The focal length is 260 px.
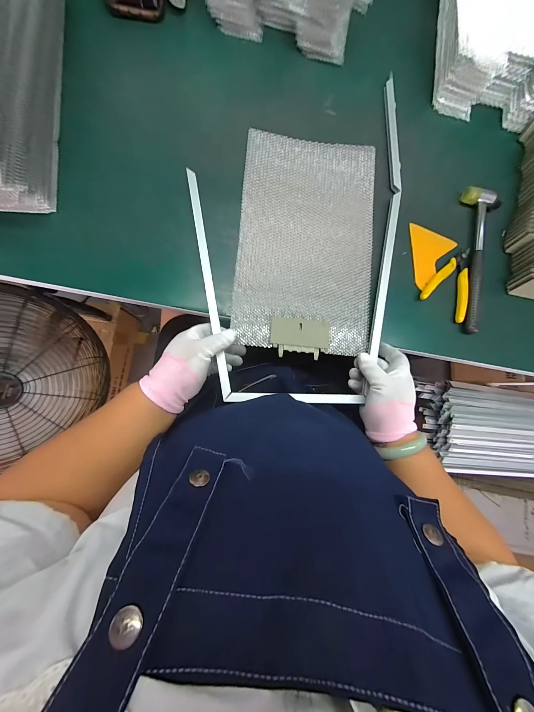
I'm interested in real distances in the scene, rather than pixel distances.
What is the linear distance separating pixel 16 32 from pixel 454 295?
26.02 inches

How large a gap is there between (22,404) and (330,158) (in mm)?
790

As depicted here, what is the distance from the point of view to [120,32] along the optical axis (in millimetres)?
400

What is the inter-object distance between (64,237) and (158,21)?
37.3cm

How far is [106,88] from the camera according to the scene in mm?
401

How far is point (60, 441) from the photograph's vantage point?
0.909 feet

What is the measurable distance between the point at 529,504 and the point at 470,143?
905mm

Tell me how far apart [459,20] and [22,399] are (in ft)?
3.40

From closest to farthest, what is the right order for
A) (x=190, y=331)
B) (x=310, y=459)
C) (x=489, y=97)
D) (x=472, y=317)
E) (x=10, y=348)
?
1. (x=310, y=459)
2. (x=190, y=331)
3. (x=472, y=317)
4. (x=489, y=97)
5. (x=10, y=348)

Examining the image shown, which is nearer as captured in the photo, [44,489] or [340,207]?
[44,489]

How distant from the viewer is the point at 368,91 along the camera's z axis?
17.53 inches

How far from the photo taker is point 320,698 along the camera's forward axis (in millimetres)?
122

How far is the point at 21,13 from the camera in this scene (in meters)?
0.30

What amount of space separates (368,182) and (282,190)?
0.440 ft

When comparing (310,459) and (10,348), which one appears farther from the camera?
(10,348)

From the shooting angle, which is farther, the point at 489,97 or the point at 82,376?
the point at 82,376

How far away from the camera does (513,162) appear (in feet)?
1.48

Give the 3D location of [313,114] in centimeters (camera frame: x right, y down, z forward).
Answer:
(8.3, -43.2, 46.5)

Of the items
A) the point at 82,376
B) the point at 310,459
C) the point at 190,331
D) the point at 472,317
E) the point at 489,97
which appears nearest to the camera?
the point at 310,459

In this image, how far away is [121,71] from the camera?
406mm

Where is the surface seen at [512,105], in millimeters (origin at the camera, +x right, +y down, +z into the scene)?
(415, -424, 441)

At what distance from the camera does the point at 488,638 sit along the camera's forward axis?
143 millimetres

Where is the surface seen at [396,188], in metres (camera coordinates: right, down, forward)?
(0.206, -0.266, 0.415)
